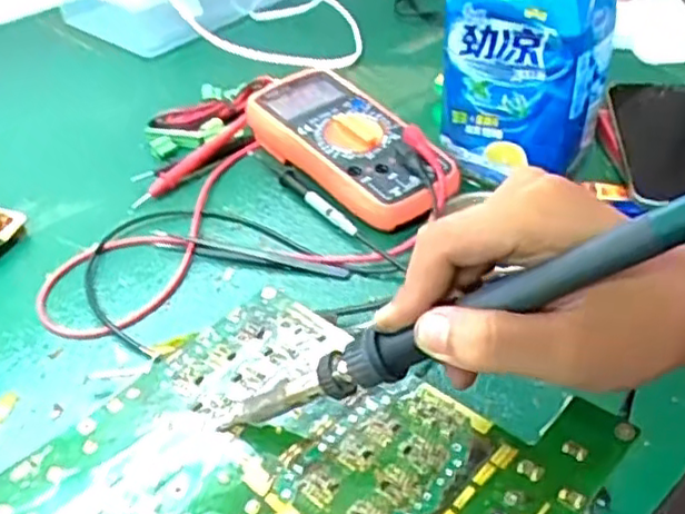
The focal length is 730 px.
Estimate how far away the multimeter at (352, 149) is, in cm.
53.9
